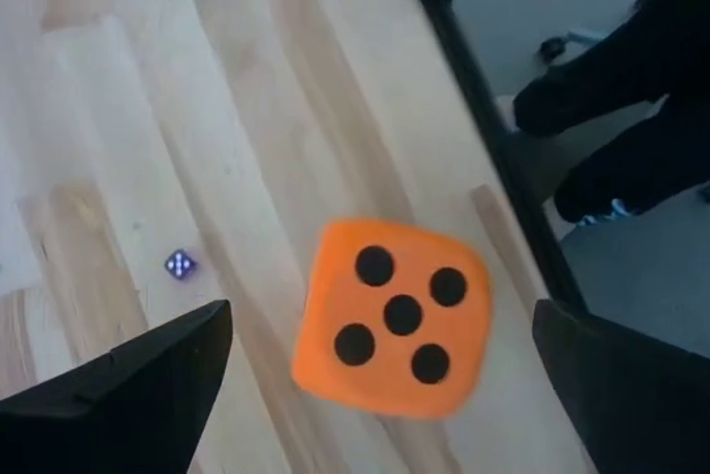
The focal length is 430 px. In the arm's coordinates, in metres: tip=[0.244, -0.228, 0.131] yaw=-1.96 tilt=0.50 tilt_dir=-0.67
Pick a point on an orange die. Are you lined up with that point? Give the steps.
Orange die: at (391, 344)
Spot straight below the gripper: (348, 309)
Offset right in the picture ≈ 0.018 m
Offset up in the picture ≈ -0.014 m
Picture right, in the arm's axes = (cos(yaw), sin(yaw)) = (cos(-1.96), sin(-1.96)) = (-0.379, -0.925)
Picture up, in the arm's axes = (-sin(yaw), cos(yaw)) = (0.925, -0.379)
Move = offset right × picture right + offset up × picture up = 0.018 × (-0.379, -0.925) + (-0.014) × (0.925, -0.379) = (-0.020, -0.011) m
Target = tip + move = (0.244, -0.228) + (-0.020, -0.011) = (0.224, -0.239) m
Length of the move = √((-0.020)² + (-0.011)²) = 0.023 m
Lined up (within 0.02 m)? 0.023 ≥ 0.02, so no
